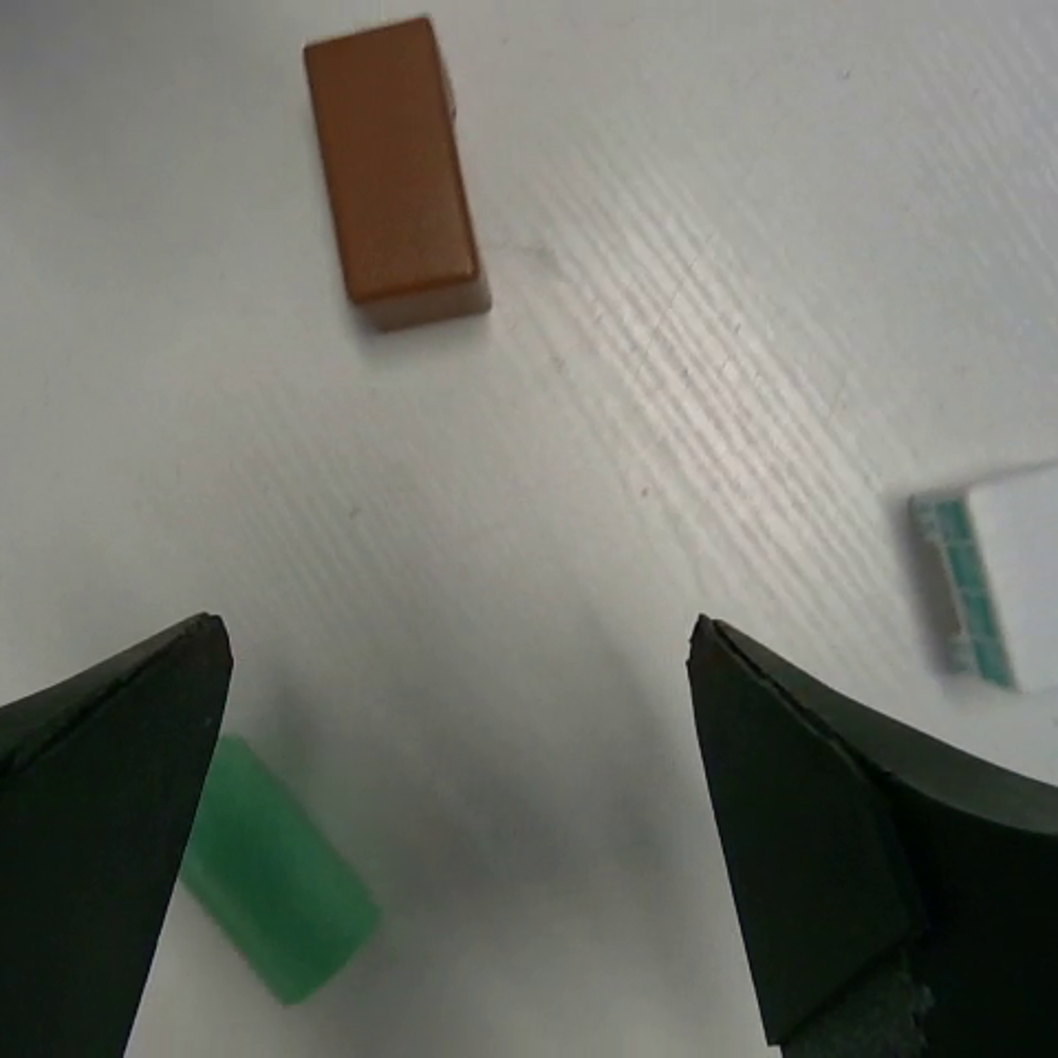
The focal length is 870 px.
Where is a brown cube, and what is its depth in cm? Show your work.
Pixel: (384, 104)
Opposite edges: (329, 188), (459, 163)
Span in the image = √((459 − 329)² + (188 − 163)²) = 132 px
True span ≈ 2.9 cm
Depth = focal length × true span ÷ span in the image = 870 × 2.9 ÷ 132 = 19.1 cm
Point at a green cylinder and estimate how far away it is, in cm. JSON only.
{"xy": [296, 909], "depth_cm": 19.2}
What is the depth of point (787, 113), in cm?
20.5
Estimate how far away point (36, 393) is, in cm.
22.5
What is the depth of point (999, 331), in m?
0.20
